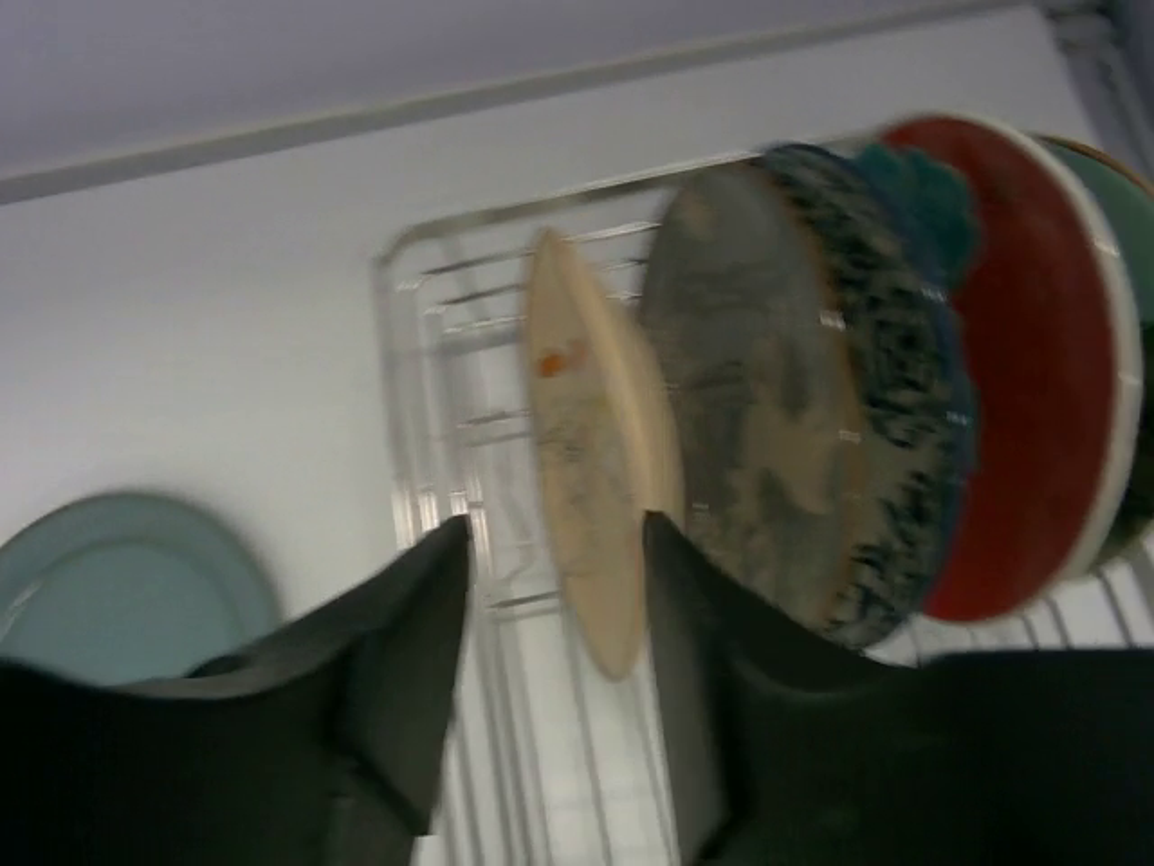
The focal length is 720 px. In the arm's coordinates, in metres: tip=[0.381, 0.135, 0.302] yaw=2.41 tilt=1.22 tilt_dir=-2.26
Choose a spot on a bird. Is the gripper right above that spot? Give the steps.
Bird: pixel (604, 488)
Going straight down, the gripper lands at: (616, 614)
Offset right in the image ≈ -0.004 m
Offset up in the image ≈ 0.057 m
Image right, in the arm's axes = (cos(yaw), sin(yaw)) = (cos(2.41), sin(2.41)) = (-0.744, 0.668)
Image up, in the arm's axes = (-sin(yaw), cos(yaw)) = (-0.668, -0.744)
Move = offset right × image right + offset up × image up = -0.004 × (-0.744, 0.668) + 0.057 × (-0.668, -0.744) = (-0.035, -0.045) m
New position = tip + move = (0.381, 0.135) + (-0.035, -0.045) = (0.346, 0.090) m
Distance to move = √((-0.035)² + (-0.045)²) = 0.057 m
Lined up (within 0.02 m)? 0.057 ≥ 0.02, so no
